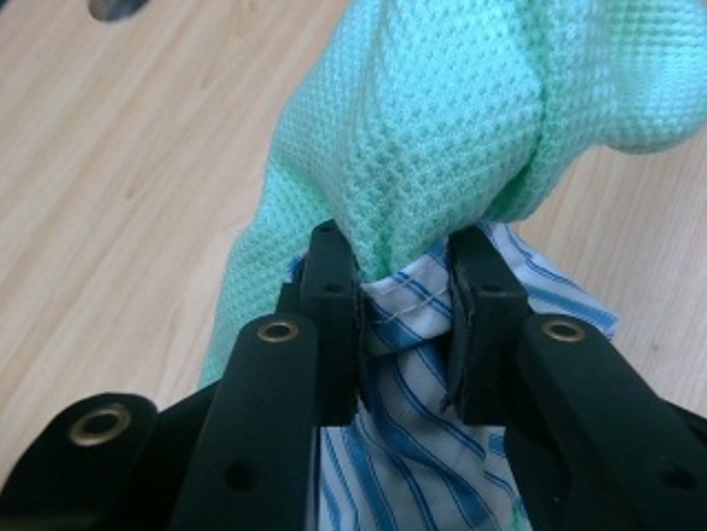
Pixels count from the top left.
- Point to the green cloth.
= (467, 122)
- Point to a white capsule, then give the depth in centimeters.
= not in frame
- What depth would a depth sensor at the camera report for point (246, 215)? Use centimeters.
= 24.0
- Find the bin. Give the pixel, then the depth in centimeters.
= no bin in view
